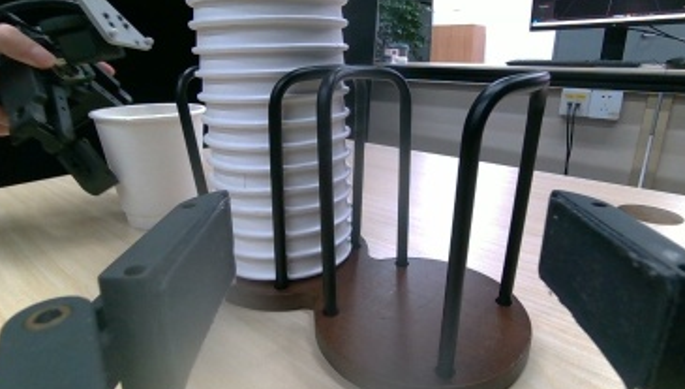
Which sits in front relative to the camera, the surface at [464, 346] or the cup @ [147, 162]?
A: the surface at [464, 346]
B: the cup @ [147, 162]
A: the surface at [464, 346]
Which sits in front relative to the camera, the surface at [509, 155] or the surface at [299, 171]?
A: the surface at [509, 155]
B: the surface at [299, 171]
B: the surface at [299, 171]
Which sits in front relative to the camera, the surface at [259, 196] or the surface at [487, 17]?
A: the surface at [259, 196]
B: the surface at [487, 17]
A: the surface at [259, 196]
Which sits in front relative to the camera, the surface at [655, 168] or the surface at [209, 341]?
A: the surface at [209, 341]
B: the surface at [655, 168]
A: the surface at [209, 341]
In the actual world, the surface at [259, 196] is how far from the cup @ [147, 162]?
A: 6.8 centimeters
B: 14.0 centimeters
B: 14.0 centimeters
